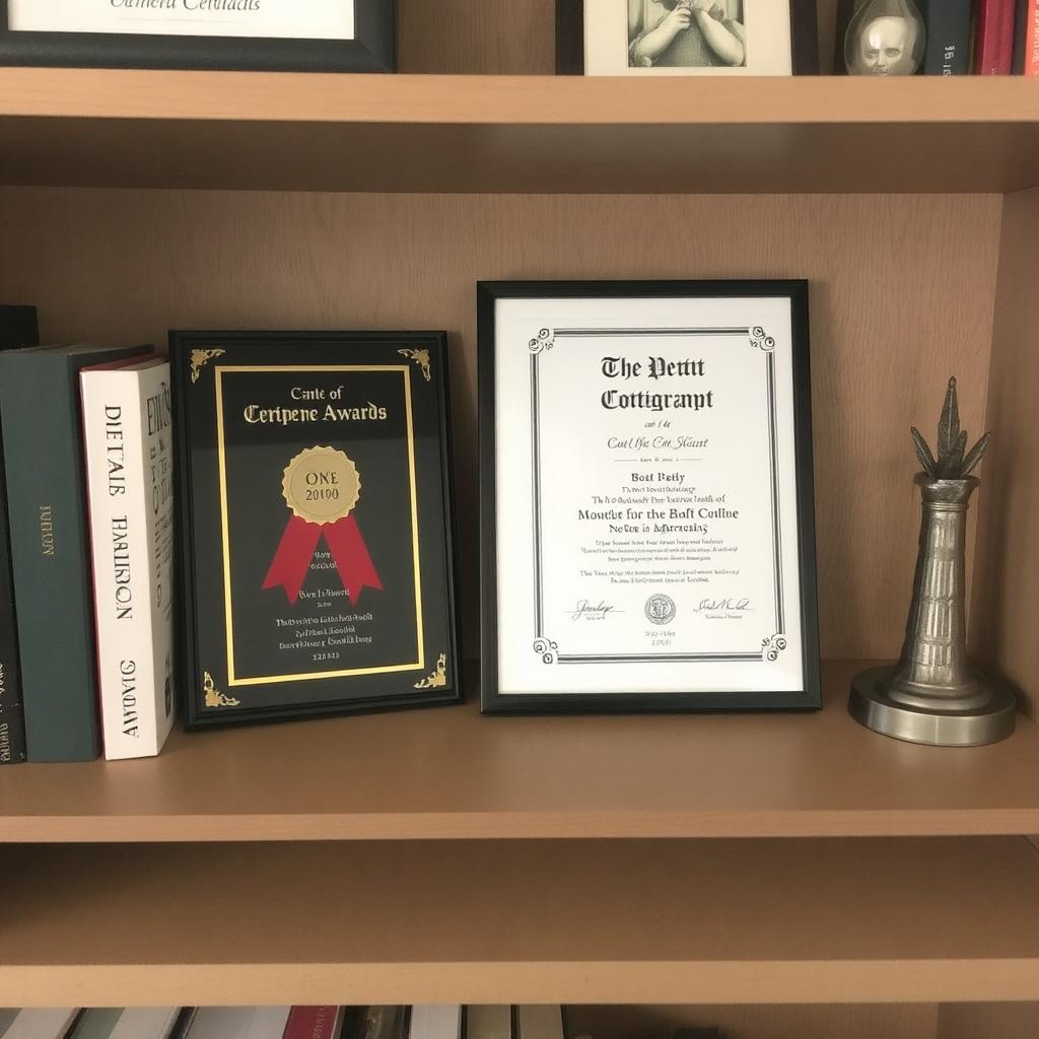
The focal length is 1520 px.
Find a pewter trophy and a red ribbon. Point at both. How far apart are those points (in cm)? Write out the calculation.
Pewter trophy: at (939, 616), depth ≈ 105.4 cm
Red ribbon: at (305, 549), depth ≈ 108.4 cm
Gap across the image ≈ 44.4 cm
Depth gap = 108.4 - 105.4 = 3.0 cm
Distance = √(gap across the image² + depth gap²) = √(44.4² + 3.0²) = 44.5 cm
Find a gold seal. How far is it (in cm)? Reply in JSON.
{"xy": [321, 485], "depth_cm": 108.9}
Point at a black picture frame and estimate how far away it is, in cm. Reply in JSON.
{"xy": [802, 499], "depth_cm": 110.4}
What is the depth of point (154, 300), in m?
1.137
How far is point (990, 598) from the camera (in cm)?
114.9
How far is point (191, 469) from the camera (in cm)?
106.3
